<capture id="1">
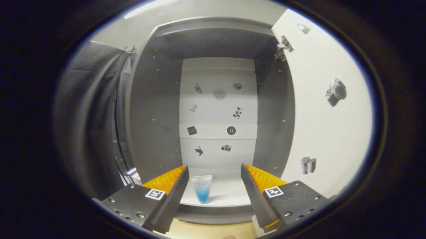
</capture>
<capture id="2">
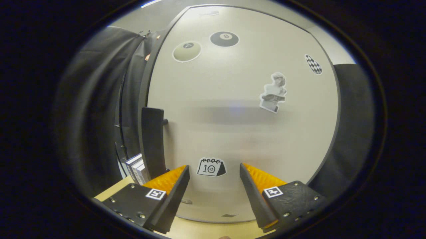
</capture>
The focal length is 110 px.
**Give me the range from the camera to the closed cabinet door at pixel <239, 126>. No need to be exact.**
roughly 5 inches

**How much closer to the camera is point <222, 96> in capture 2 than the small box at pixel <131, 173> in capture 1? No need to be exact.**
10 inches

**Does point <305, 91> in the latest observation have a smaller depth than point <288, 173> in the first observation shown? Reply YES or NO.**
YES

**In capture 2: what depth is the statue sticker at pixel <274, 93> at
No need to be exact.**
roughly 5 inches

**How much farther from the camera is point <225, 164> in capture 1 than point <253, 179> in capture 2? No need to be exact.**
15 inches

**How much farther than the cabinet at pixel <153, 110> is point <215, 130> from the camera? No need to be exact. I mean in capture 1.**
roughly 8 inches

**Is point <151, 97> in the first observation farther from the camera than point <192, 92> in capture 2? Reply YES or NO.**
YES

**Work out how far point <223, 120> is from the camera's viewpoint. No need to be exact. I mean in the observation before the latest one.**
roughly 18 inches

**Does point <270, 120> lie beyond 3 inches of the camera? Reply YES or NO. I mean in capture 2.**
YES

